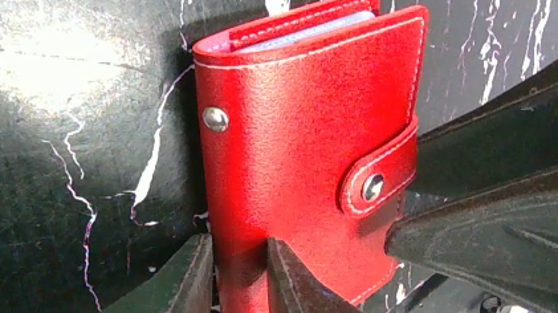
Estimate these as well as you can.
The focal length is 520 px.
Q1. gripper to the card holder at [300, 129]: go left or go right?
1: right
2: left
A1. 1: right

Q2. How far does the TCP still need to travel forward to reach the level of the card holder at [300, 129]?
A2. 1.5 cm

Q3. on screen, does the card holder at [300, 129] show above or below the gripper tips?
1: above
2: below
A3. 1: above

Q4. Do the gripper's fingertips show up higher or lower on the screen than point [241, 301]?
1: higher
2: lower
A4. 1: higher

